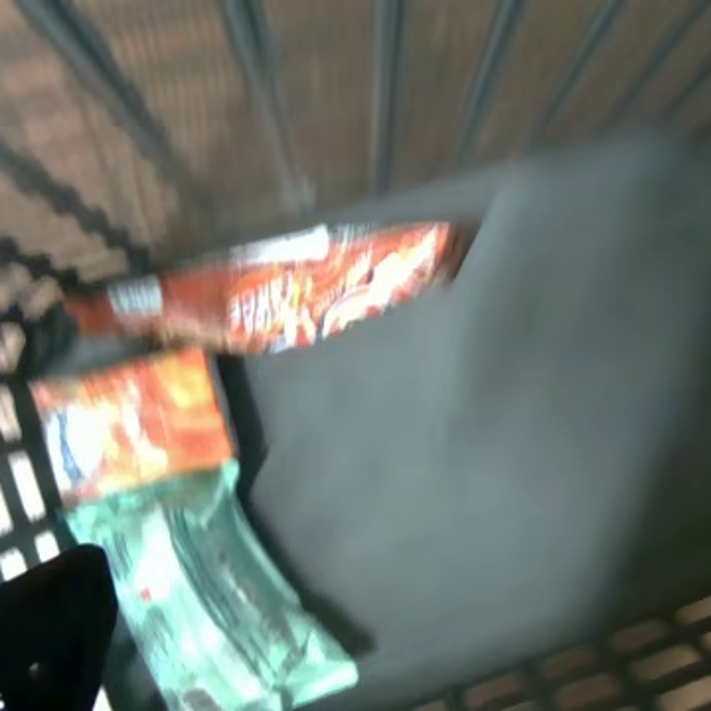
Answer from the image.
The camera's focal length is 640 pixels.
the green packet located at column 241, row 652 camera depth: 0.276 m.
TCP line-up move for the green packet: Left: 0.077 m, then down: 0.164 m.
